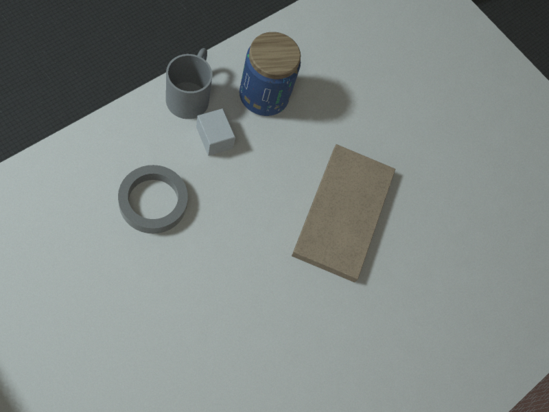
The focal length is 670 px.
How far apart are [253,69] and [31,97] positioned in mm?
1230

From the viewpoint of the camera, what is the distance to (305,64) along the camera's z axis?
119.3 cm

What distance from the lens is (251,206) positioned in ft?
3.518

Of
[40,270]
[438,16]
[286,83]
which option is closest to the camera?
[40,270]

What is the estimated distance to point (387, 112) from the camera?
118.1cm

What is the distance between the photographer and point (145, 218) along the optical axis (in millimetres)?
1011

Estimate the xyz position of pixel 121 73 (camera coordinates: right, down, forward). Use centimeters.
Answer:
(-48.4, -42.1, 212.1)

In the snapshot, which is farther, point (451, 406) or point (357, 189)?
point (357, 189)

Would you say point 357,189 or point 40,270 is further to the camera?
point 357,189

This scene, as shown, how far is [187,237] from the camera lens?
103.5cm

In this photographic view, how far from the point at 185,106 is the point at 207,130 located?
2.19 inches

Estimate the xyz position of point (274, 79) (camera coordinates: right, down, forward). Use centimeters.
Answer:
(-0.1, -19.5, 103.9)

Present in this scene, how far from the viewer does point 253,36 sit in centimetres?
119.8

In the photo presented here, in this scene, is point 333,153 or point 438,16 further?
point 438,16

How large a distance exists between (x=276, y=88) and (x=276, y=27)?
0.687 feet

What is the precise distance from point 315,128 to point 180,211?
11.17 inches

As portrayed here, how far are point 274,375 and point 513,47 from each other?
78.0 cm

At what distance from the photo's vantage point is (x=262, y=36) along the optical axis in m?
1.047

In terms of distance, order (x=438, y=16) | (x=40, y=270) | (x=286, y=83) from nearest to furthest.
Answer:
(x=40, y=270) < (x=286, y=83) < (x=438, y=16)

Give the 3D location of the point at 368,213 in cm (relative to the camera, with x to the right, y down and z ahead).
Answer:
(15.2, 1.2, 107.7)

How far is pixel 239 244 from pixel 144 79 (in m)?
1.228

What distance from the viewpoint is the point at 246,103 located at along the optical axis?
1.122m

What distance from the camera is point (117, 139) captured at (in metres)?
1.079
